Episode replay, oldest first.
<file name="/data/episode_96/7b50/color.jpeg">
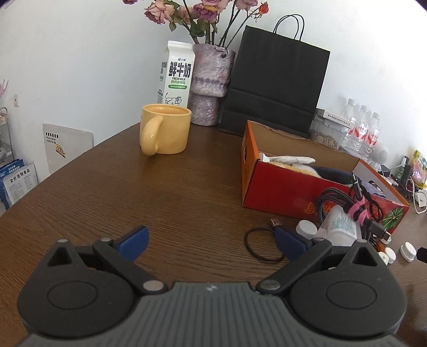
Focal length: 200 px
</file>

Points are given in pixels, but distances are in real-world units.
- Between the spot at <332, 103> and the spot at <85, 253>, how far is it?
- About 75.1 cm.
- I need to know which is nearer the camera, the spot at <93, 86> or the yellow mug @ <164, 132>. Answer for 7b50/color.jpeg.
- The yellow mug @ <164, 132>.
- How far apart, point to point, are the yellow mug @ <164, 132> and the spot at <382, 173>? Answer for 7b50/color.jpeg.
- About 80.2 cm.
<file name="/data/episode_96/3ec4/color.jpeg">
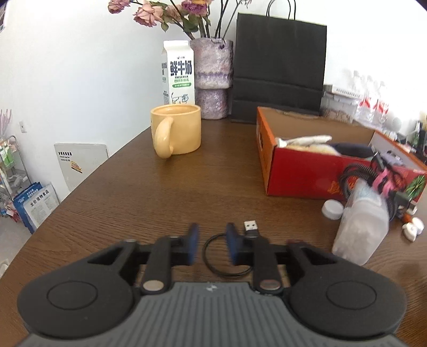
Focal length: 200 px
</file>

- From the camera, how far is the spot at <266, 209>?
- About 23.8 cm.
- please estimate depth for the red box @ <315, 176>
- About 23.0 cm.
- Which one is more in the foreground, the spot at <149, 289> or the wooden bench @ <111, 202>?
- The spot at <149, 289>.
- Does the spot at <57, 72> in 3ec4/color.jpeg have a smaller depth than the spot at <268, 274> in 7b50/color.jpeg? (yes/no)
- No.
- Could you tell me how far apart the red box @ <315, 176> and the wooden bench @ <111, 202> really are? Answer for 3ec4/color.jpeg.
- About 26.7 cm.
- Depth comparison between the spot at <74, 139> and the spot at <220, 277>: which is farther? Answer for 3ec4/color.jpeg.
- The spot at <74, 139>.
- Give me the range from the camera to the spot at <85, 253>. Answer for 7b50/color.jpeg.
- About 7.8 cm.
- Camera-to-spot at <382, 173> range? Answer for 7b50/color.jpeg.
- About 58.3 cm.
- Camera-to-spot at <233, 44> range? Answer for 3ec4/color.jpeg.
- About 47.0 cm.
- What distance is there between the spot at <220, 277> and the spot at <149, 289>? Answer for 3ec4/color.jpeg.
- About 11.7 cm.
